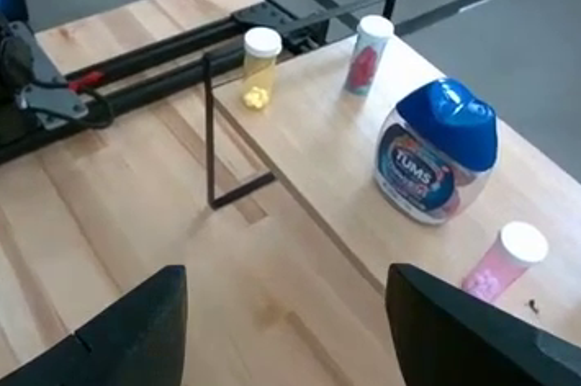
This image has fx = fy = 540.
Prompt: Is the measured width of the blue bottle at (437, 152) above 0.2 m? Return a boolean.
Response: false

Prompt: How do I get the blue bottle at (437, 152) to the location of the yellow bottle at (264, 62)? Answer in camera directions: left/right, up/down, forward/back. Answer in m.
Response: left by 0.104, up by 0.073 and forward by 0.069

